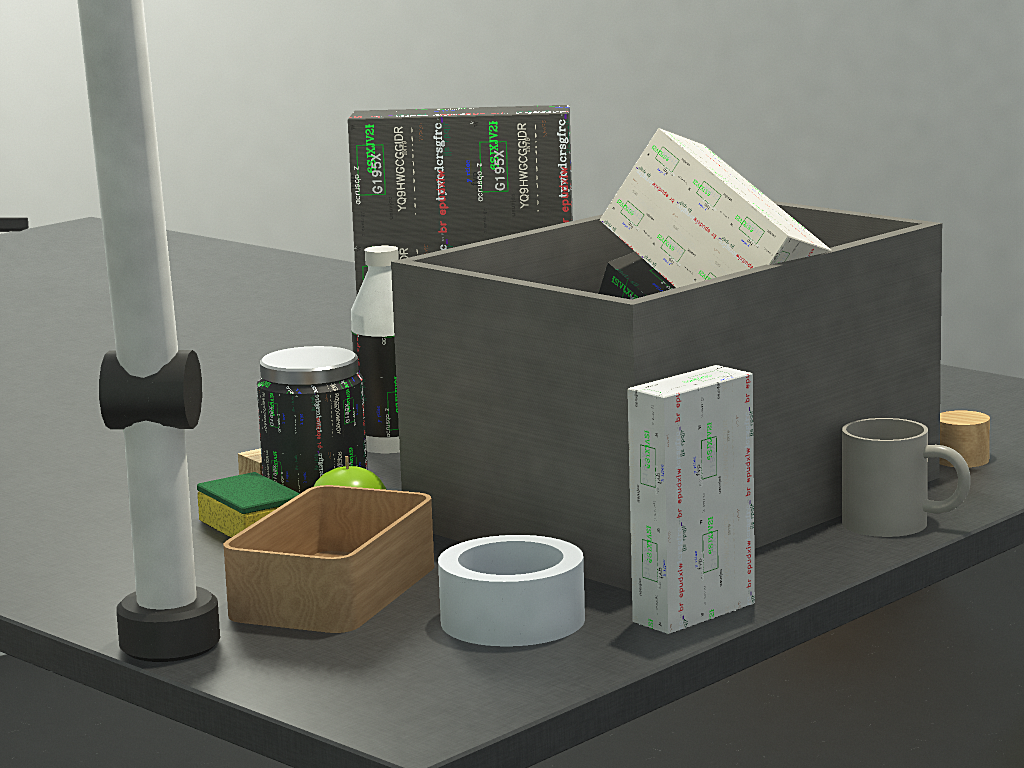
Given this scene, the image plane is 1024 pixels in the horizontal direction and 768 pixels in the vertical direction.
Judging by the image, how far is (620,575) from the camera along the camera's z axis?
5.904 ft

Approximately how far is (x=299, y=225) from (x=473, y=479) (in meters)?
2.613

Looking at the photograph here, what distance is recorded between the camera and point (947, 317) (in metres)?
5.489

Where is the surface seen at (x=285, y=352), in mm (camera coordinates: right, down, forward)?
(-192, -27, 2036)

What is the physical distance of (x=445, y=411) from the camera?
1.904 m

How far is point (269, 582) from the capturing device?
1739 millimetres

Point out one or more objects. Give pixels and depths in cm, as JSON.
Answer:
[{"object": "jar", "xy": [310, 414], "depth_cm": 198.3}, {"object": "mug", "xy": [892, 477], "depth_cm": 188.5}]

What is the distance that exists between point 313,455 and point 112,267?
1.342 ft

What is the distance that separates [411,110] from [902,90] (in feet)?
10.543

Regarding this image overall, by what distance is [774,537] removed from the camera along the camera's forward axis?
1.896 m

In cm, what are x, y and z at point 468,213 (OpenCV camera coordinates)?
(-4.0, -15.6, 220.8)

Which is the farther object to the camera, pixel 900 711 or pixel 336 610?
pixel 900 711

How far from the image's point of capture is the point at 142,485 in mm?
1666

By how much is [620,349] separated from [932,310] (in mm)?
370

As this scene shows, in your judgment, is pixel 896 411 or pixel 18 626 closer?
pixel 18 626

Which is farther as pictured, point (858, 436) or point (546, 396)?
point (858, 436)

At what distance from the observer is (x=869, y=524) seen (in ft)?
6.232

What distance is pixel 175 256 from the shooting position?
309.3 cm
